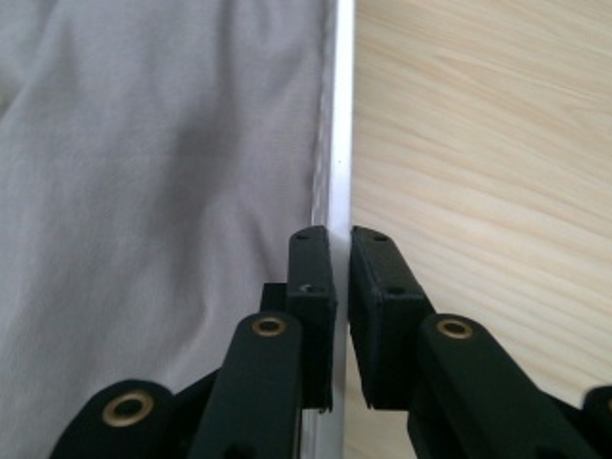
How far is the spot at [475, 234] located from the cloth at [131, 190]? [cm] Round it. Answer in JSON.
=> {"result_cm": 16}
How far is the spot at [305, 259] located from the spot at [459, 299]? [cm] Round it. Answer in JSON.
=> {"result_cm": 12}
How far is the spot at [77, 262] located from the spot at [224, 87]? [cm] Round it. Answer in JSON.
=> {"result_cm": 11}
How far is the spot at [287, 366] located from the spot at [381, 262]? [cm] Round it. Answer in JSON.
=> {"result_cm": 3}
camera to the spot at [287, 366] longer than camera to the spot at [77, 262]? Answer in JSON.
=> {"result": false}
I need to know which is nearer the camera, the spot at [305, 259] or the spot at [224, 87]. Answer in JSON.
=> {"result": "spot at [305, 259]"}
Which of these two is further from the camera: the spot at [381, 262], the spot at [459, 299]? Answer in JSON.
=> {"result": "spot at [459, 299]"}
